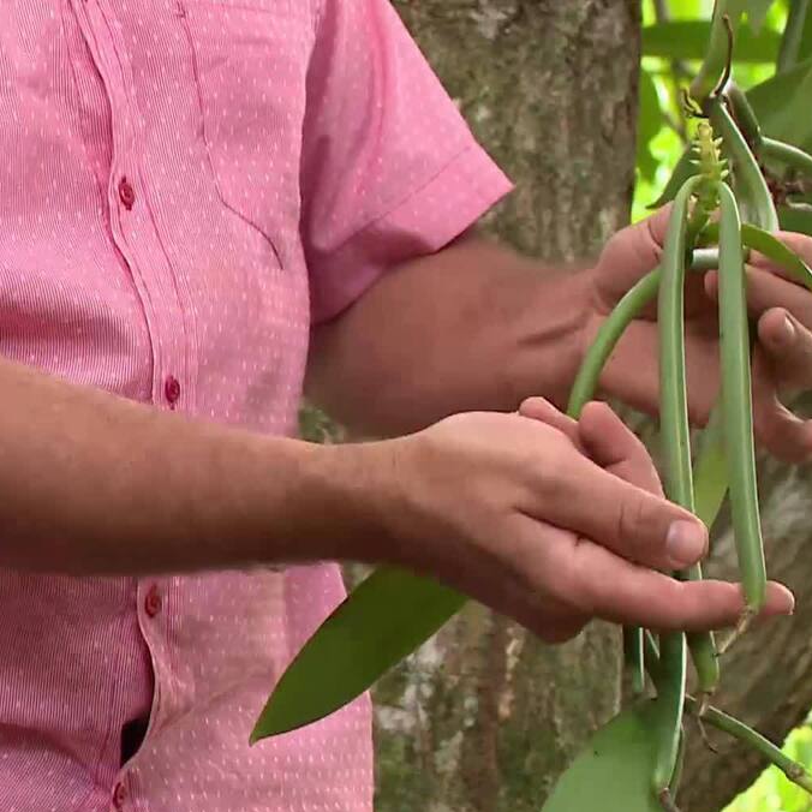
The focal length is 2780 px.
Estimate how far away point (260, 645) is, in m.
1.314
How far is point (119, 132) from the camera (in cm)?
126.8
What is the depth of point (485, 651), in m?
1.621
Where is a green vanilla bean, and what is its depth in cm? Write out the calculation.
Position in the image: (675, 476)
Edge pixels: (670, 808), (690, 180)
Size in pixels = sqrt((690 - 670)^2 + (808 - 180)^2) = 628 px
Real size ≈ 22.2 cm
Distance from the camera = focal length * real size / size in pixels = 2780 * 22.2 / 628 = 98.3 cm
